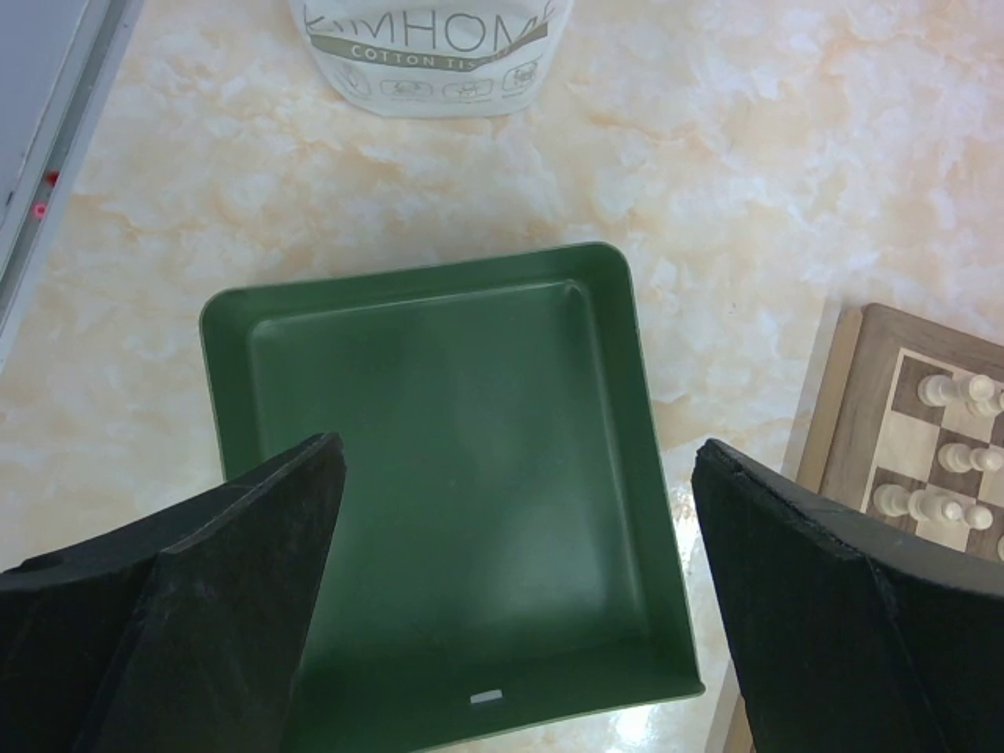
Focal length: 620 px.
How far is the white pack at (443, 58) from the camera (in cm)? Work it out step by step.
Physical span ~ 10.9 cm
Edge pixels: (316, 58), (551, 58)
Span in the image = 551 - 316 = 235 px
Depth = focal length * physical span / span in the image = 620 * 10.9 / 235 = 28.8 cm
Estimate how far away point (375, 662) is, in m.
0.30
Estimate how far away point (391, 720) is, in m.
0.28
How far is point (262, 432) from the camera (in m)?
0.30
